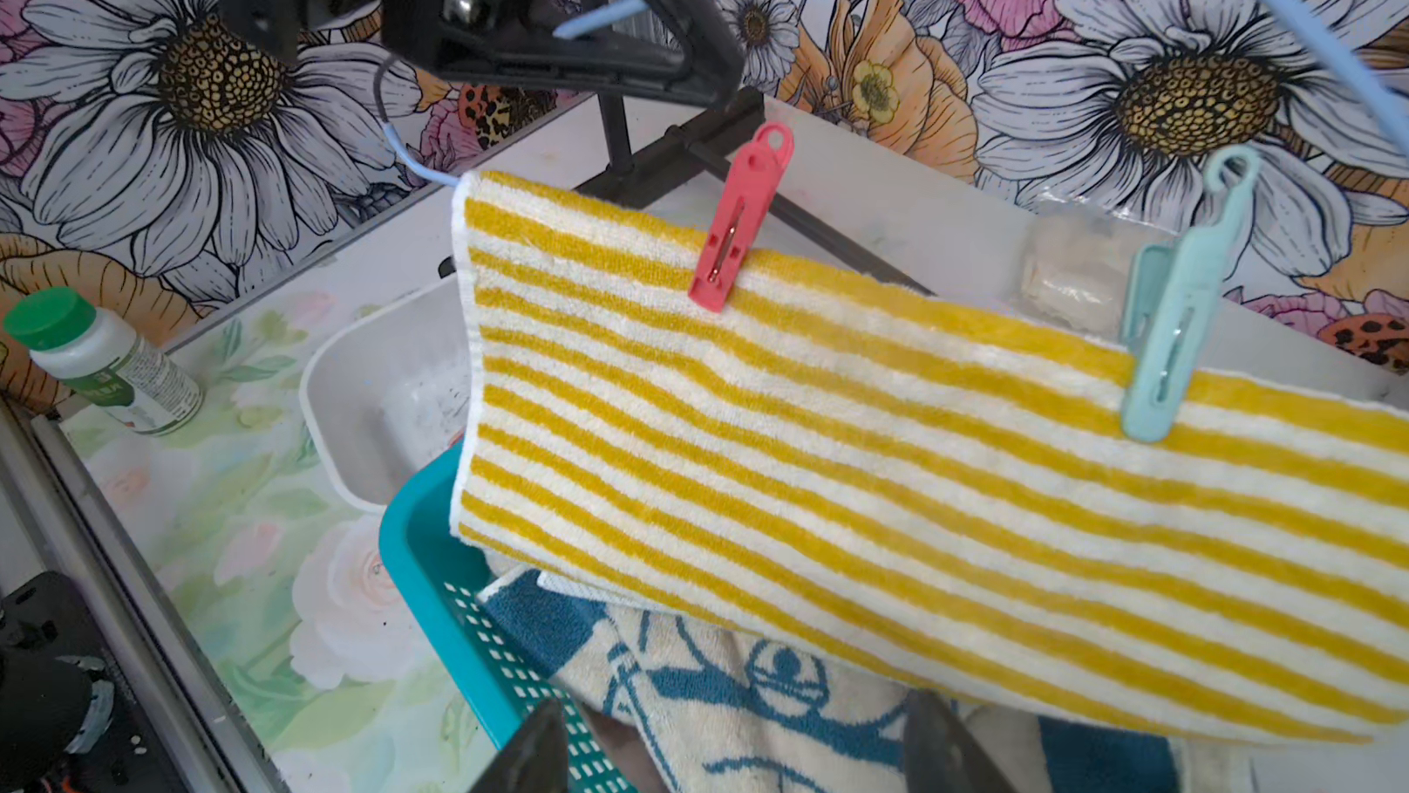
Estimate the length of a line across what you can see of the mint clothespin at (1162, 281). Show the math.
Real size ≈ 2.3 cm
Endpoints: (1131, 270), (1218, 303)
Apparent size = √((1218 - 1131)² + (303 - 270)²) = 93 px
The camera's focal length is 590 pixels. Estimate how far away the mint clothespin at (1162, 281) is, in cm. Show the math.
Depth = focal length × real size / apparent size = 590 × 2.3 / 93 = 14.6 cm
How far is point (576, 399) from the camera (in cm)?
21.6
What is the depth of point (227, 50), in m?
0.48
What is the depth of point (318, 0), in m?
0.12
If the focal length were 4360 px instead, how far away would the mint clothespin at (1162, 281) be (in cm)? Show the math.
Depth = focal length × real size / apparent size = 4360 × 2.3 / 93 = 107.8 cm
